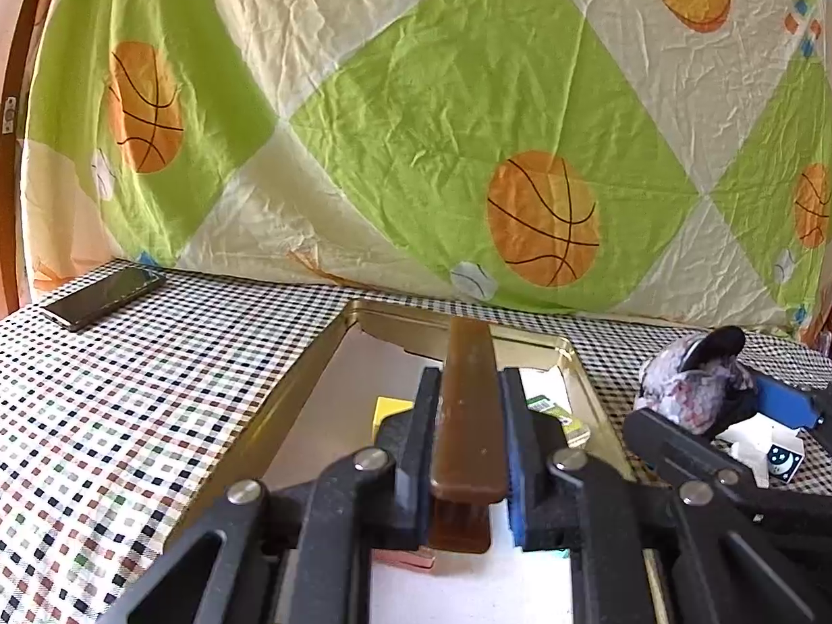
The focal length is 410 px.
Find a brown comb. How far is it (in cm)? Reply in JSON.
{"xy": [467, 423], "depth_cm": 9.3}
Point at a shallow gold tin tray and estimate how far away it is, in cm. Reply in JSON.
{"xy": [293, 389], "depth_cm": 23.3}
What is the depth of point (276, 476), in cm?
18.8
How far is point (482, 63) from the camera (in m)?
0.41
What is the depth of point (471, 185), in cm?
44.9
